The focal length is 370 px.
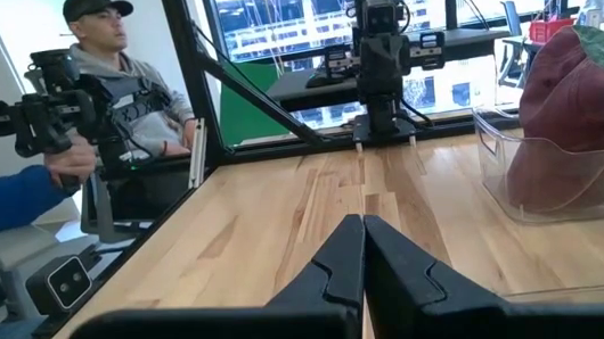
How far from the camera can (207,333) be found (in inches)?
1.40

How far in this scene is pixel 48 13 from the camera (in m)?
2.531

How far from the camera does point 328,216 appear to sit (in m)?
0.518

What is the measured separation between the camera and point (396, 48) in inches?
21.05

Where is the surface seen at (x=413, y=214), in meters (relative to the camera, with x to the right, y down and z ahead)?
(0.147, 0.059, 0.478)

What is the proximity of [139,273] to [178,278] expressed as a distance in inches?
2.39

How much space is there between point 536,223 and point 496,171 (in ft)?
0.272

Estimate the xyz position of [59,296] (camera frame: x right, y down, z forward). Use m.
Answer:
(-0.253, 0.133, 0.404)

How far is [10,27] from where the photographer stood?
2.363m

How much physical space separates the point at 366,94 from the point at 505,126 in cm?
28.3

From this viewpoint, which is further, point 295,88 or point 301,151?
point 295,88

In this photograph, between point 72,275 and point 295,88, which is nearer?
point 72,275

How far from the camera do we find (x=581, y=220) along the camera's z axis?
0.390 metres

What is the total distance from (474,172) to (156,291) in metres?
0.472

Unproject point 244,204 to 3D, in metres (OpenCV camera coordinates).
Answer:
(-0.094, 0.057, 0.621)

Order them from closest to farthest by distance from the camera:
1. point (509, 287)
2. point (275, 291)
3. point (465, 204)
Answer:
point (509, 287), point (275, 291), point (465, 204)

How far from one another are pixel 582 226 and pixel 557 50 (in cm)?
21.4

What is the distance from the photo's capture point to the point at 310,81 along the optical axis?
1.304 metres

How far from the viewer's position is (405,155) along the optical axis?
2.241 feet

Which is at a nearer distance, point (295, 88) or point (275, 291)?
point (275, 291)

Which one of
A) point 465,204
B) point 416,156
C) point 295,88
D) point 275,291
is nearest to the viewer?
point 275,291

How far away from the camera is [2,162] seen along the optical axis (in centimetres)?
243.8

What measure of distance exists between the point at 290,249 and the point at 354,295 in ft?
1.326
